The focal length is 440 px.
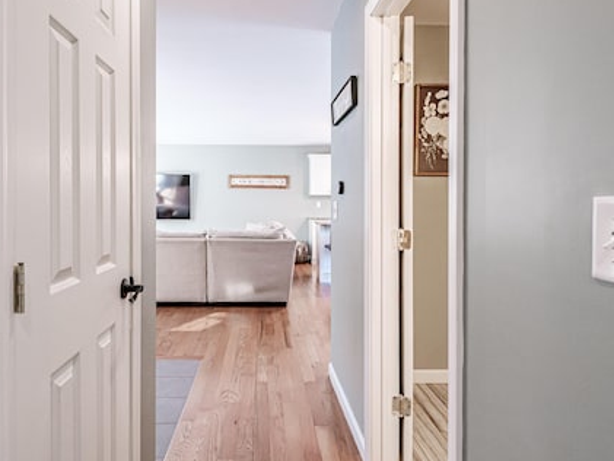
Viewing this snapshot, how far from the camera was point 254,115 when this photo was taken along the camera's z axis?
607cm

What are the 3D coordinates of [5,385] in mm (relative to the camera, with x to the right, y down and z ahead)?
(-540, 277, 766)

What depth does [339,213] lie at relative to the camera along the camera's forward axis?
278 centimetres

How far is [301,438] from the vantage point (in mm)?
2309

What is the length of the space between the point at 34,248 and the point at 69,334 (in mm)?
278

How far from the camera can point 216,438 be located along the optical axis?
89.0 inches

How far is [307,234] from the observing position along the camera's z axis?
9.13m

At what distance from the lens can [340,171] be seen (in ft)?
8.87

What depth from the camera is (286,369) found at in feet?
10.6

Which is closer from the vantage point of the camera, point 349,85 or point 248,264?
point 349,85

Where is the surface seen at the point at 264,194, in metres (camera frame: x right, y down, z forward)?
(-0.88, -0.74, 8.96)

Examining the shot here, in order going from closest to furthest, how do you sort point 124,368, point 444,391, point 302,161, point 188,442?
point 124,368, point 188,442, point 444,391, point 302,161

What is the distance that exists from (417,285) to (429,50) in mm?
1580

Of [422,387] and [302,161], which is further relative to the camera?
[302,161]

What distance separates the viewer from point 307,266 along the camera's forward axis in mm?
8447

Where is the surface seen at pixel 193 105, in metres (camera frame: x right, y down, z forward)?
(-1.43, -1.57, 5.37)

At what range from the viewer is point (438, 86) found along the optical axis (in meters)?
3.02

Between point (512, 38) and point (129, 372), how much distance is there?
1443mm

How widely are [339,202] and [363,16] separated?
1.09m

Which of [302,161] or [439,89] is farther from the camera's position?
[302,161]

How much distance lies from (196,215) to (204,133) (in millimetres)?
1993

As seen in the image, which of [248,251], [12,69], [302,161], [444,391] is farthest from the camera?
[302,161]

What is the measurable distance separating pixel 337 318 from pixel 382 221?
1.13 meters
